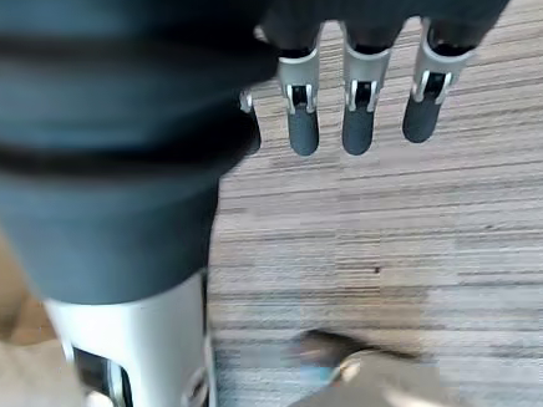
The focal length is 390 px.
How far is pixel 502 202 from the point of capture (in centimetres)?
60.4

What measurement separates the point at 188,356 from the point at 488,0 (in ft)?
0.310

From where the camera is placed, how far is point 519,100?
65.1cm

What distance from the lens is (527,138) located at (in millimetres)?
628

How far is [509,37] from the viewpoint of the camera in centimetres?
68.9

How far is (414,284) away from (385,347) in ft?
0.348

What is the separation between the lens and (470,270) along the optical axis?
0.582 meters

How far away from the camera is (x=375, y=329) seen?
58.5 centimetres

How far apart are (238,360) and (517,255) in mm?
455

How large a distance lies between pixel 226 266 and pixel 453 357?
379 millimetres

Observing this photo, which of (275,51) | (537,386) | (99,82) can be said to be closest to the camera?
(99,82)

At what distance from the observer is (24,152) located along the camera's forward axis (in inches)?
2.11

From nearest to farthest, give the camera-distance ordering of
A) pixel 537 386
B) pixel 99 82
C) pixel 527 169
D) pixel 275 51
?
pixel 99 82 → pixel 275 51 → pixel 537 386 → pixel 527 169

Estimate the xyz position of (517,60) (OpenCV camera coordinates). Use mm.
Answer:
(418, -241, 673)

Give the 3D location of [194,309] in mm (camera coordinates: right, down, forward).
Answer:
(-17, 24, 89)

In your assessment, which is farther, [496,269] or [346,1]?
[496,269]

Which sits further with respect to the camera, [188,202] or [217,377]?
[217,377]

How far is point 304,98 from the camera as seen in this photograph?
164 millimetres

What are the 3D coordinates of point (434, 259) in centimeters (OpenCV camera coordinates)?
(25.3, 8.8, 59.9)

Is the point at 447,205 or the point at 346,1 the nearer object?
the point at 346,1

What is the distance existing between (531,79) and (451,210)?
26.6 centimetres

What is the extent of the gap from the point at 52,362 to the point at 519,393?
0.591 m

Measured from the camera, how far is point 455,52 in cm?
12.7
